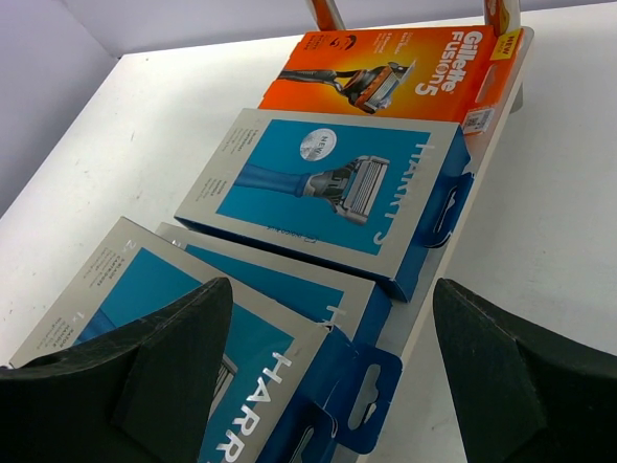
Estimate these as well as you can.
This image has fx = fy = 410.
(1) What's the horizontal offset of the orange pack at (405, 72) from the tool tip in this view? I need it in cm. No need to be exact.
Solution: Right 6 centimetres
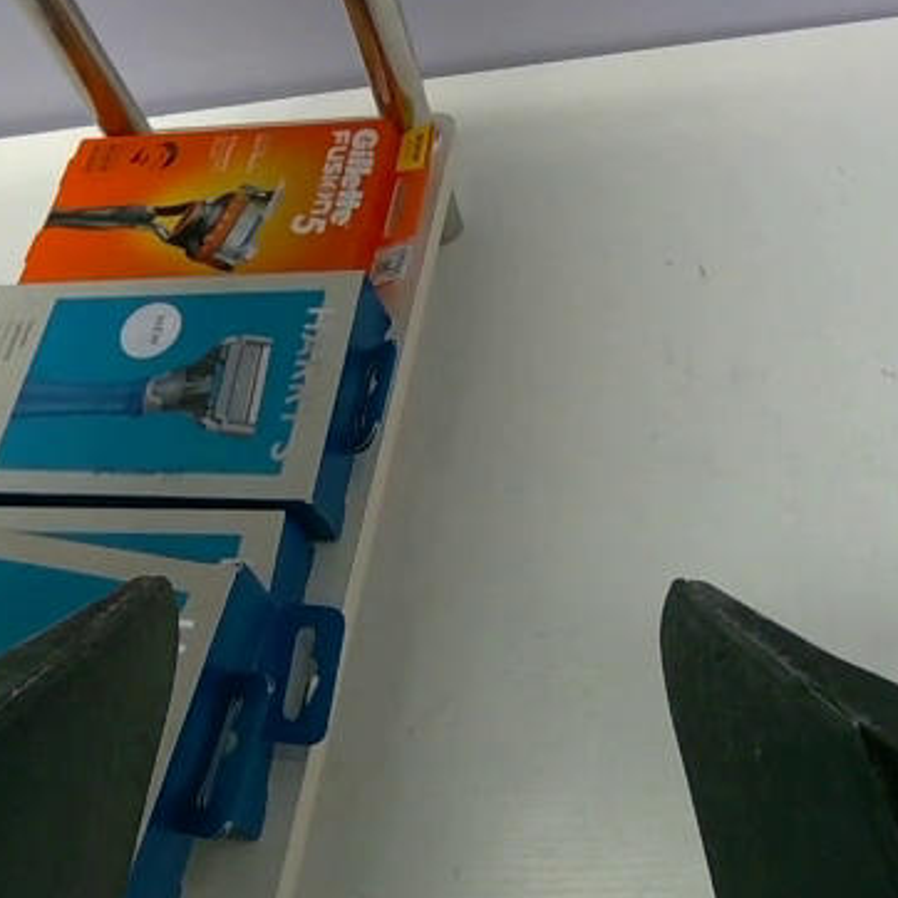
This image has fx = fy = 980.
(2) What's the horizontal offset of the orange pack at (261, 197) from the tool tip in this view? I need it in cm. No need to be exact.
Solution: Left 7 centimetres
